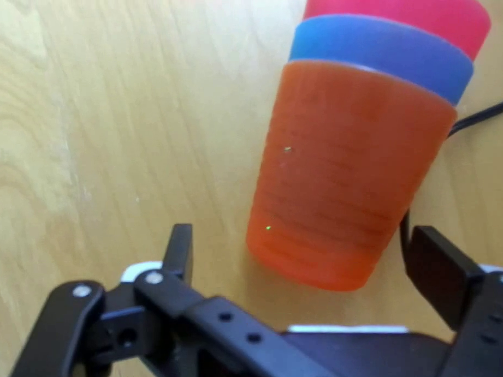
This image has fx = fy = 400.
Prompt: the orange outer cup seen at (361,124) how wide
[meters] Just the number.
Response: 0.062

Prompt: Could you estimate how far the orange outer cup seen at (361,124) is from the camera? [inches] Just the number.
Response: 5.6

